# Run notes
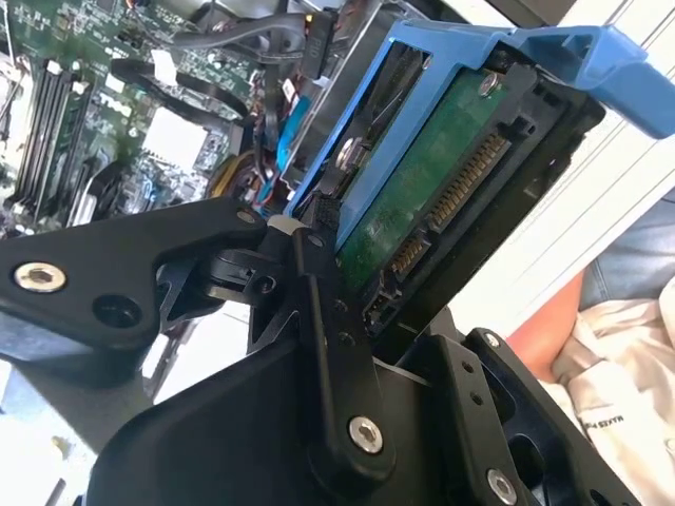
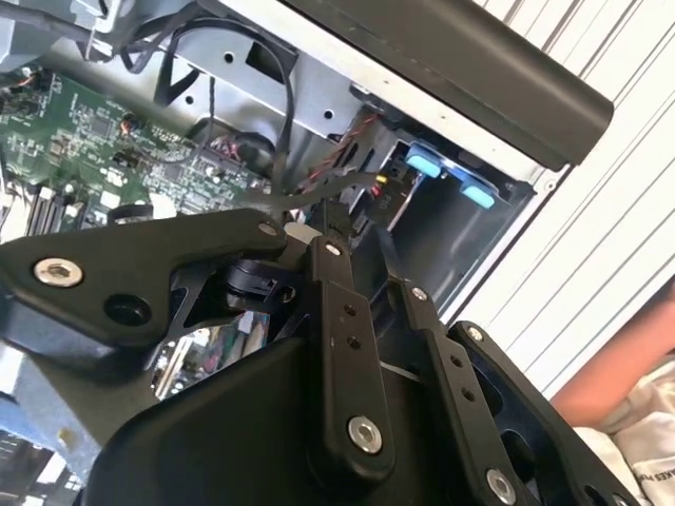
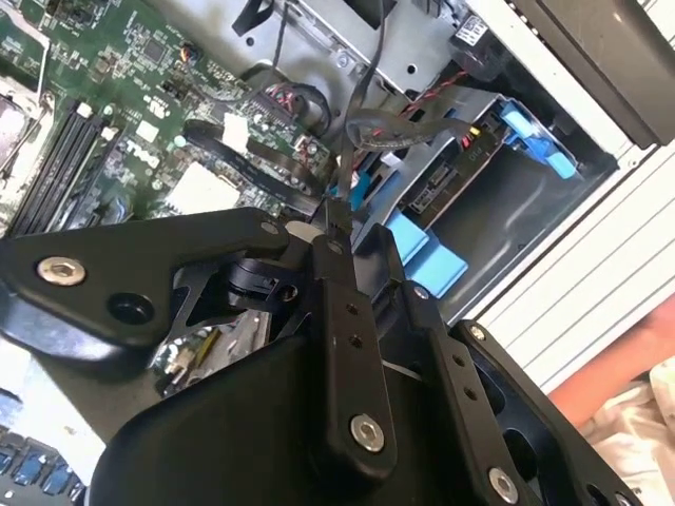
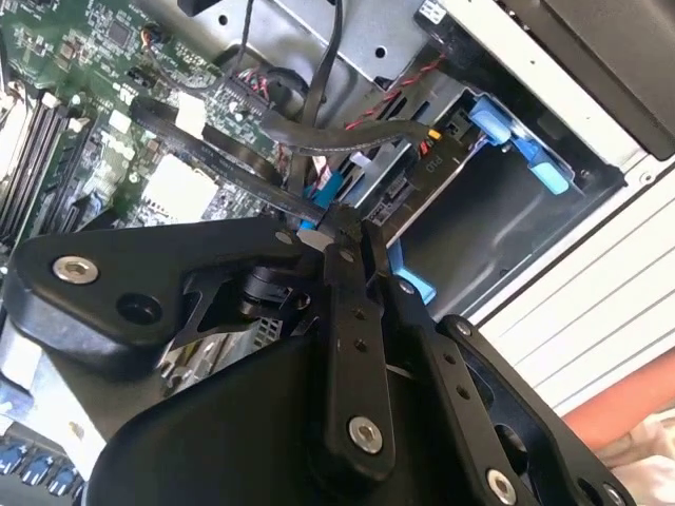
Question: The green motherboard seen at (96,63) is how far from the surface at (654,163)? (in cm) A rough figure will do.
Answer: 32 cm

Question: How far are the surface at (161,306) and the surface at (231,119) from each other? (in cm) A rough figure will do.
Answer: 25 cm

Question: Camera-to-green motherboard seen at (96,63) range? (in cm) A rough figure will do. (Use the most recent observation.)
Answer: 28 cm

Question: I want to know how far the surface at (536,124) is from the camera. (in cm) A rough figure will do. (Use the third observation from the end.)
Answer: 17 cm

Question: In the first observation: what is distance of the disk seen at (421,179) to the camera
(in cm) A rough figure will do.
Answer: 11 cm

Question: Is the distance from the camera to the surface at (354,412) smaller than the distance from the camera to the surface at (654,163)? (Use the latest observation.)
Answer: Yes

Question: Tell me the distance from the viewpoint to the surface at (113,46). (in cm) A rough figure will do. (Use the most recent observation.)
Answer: 27 cm

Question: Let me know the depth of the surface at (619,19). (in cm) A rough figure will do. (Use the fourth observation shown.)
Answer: 12 cm

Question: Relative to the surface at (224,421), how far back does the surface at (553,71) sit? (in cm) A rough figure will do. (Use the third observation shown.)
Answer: 11 cm

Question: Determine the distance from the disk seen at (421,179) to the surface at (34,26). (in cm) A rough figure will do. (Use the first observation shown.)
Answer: 37 cm

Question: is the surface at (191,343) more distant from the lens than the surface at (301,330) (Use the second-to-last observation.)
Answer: Yes

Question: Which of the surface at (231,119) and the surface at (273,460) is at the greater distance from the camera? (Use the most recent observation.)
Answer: The surface at (231,119)

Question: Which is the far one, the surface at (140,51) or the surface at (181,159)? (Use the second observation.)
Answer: The surface at (181,159)

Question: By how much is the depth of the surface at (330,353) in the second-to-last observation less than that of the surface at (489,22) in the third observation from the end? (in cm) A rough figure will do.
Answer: 9 cm

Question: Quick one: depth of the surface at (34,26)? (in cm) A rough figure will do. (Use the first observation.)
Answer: 32 cm

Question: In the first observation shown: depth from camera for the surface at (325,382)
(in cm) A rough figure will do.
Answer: 7 cm

